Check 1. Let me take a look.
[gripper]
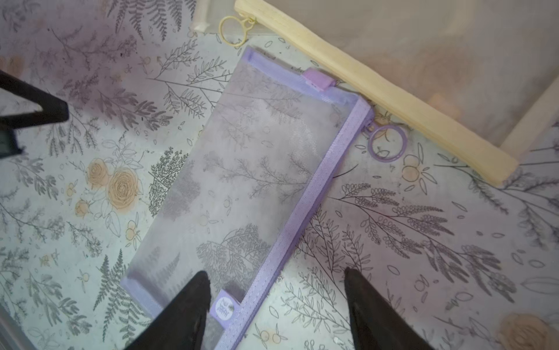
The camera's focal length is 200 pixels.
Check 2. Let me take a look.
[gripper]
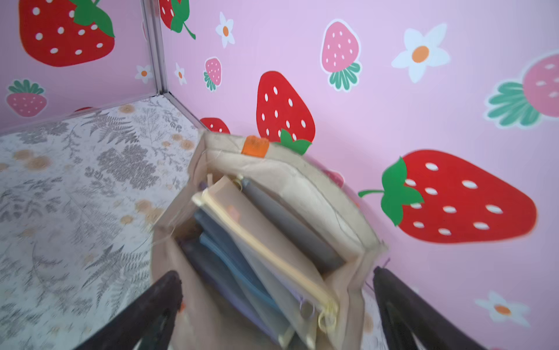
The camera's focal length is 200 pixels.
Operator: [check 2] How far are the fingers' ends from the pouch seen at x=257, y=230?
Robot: 179 mm from the fingertips.
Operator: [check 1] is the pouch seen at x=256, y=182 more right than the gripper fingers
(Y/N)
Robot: N
